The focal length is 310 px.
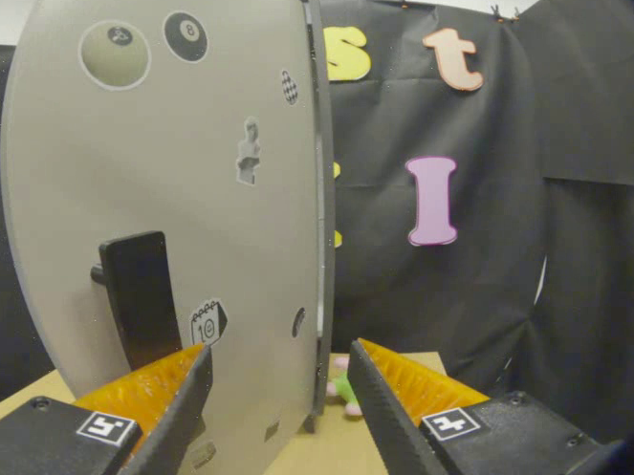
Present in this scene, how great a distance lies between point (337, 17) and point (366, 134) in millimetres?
561

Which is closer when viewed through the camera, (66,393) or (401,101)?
(66,393)

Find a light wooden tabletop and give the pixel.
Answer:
(316, 472)

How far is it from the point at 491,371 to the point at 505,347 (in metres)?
0.14

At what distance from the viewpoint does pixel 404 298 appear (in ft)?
3.44

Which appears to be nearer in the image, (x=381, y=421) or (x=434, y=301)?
(x=381, y=421)

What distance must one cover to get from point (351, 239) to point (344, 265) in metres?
0.11

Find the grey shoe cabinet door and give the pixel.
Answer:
[163, 165]

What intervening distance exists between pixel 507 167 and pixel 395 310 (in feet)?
2.30

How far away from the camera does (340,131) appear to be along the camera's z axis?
965 millimetres

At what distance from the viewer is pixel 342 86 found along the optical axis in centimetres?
92.8

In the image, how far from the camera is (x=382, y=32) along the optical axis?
84.6 centimetres

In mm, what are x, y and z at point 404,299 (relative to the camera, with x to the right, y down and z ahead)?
(318, 252, 1049)

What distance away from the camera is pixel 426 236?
3.240ft

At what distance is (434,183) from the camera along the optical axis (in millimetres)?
947

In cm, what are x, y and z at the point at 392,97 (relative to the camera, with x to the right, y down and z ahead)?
(27.0, -52.6, 90.4)

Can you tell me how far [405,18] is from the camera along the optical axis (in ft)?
2.66

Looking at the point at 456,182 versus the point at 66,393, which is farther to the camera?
the point at 456,182

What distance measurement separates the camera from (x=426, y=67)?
85.4 centimetres
